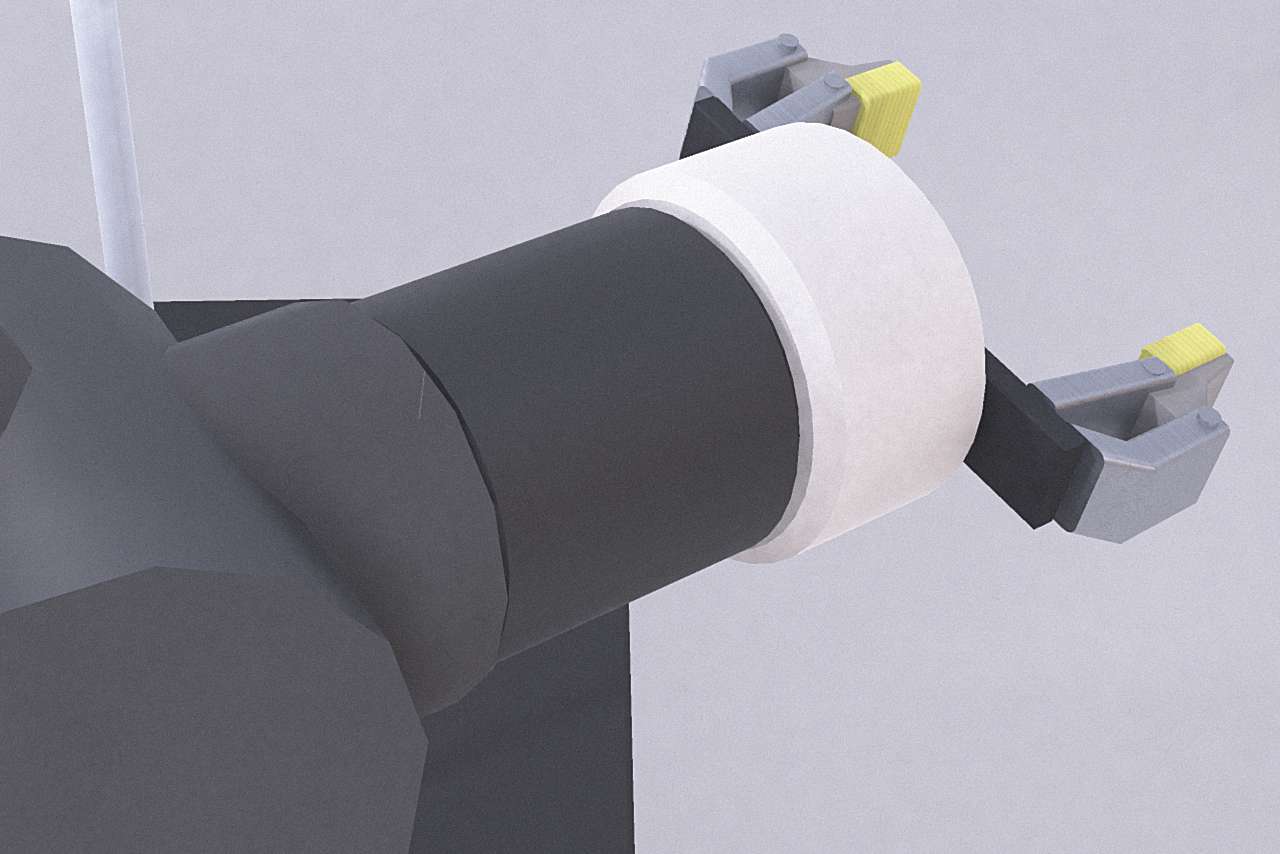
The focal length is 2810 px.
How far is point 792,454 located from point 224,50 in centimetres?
215.8

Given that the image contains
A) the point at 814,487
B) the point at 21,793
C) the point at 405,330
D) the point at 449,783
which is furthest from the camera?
the point at 449,783

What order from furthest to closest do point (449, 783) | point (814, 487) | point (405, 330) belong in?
point (449, 783), point (814, 487), point (405, 330)

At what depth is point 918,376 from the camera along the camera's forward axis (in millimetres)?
510

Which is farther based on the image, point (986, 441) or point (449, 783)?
point (449, 783)

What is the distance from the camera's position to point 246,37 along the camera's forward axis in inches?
102.86

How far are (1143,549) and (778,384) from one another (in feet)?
4.883

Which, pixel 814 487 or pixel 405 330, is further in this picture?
pixel 814 487

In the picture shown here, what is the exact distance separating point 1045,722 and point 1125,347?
0.458 meters

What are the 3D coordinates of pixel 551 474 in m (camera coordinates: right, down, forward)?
(-0.015, 0.008, 0.468)

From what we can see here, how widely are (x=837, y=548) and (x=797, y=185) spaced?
144.7 centimetres

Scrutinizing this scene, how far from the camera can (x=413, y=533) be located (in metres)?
0.448

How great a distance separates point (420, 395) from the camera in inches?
17.98

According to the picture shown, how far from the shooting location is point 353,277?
7.397 ft

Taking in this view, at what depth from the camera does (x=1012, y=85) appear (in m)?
2.522

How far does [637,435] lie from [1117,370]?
109mm

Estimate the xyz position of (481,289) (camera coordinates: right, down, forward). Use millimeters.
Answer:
(-27, -24, 483)

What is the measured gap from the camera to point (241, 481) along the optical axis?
0.426m

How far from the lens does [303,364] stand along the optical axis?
454 mm

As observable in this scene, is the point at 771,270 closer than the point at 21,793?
No

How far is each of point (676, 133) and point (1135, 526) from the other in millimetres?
1940

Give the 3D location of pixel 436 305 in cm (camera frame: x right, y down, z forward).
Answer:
(-3.5, -2.1, 47.8)

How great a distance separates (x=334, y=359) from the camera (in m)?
0.456
